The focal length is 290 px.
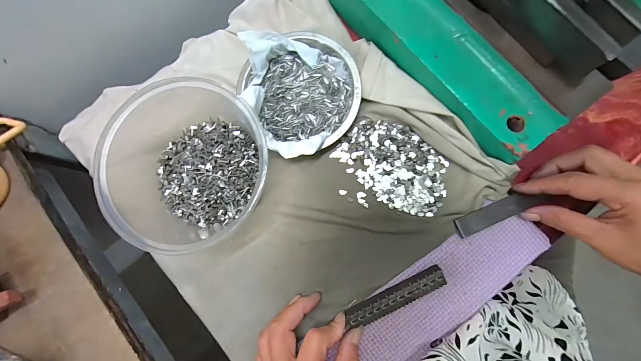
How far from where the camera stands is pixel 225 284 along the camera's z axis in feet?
0.93

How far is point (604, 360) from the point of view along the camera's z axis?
3.092ft

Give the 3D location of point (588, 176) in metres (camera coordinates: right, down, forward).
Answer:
(0.211, -0.003, 0.225)

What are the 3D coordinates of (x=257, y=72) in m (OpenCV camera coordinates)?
(-0.064, -0.109, 0.289)

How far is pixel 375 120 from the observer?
290 millimetres

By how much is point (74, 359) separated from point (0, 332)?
7.2cm

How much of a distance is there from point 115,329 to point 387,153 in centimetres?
29.9

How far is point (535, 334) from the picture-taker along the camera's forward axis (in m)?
0.29

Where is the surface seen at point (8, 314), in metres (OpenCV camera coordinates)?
(-0.285, 0.123, 0.262)

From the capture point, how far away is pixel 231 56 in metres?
0.33

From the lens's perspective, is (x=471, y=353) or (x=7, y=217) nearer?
(x=471, y=353)

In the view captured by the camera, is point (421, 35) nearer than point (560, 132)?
Yes

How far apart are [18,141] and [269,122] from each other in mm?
264

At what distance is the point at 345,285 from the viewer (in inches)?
10.89

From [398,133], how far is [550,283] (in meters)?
0.29

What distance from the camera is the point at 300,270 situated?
0.28 metres

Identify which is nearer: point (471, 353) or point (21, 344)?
point (471, 353)

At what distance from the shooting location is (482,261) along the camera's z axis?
0.899ft

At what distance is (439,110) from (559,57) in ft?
0.30

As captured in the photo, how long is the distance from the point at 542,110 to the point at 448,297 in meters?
0.18

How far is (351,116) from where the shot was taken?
0.28 meters
